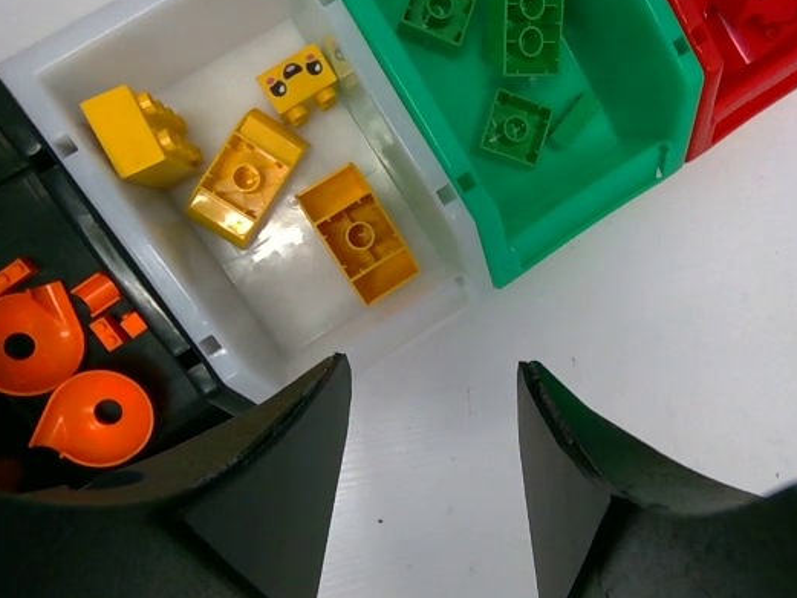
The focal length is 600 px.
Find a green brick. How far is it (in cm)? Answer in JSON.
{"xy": [526, 8], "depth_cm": 27.8}
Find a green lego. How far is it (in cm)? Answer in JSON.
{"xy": [516, 130], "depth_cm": 31.0}
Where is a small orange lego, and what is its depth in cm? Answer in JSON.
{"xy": [306, 77], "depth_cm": 27.3}
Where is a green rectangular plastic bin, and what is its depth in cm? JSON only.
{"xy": [629, 54], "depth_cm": 28.2}
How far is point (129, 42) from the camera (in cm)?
22.7
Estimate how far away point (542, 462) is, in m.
0.107
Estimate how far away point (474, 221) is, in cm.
25.1
